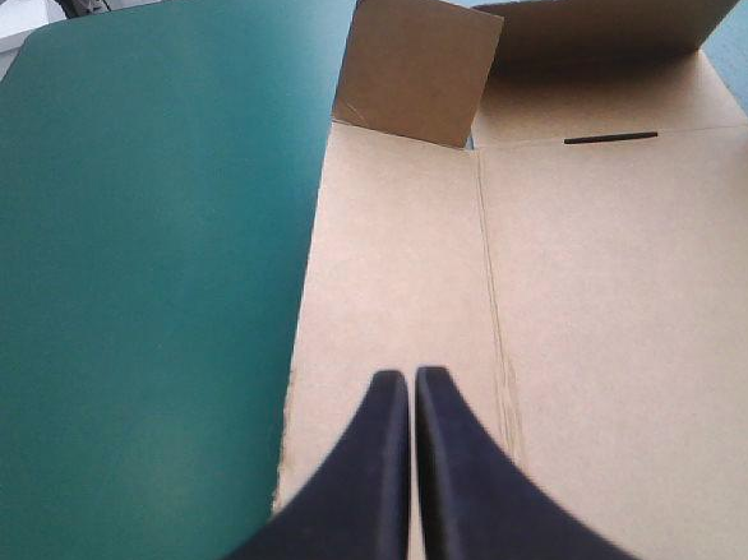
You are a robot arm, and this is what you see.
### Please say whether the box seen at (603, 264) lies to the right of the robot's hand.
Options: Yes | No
Yes

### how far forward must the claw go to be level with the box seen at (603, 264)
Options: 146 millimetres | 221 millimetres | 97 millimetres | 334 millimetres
221 millimetres

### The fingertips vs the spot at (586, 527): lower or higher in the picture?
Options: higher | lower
higher

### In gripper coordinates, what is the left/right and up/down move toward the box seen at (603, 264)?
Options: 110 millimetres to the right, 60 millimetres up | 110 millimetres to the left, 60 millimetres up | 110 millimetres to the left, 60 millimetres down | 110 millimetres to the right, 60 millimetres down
110 millimetres to the right, 60 millimetres down

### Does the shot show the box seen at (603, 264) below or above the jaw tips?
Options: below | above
above

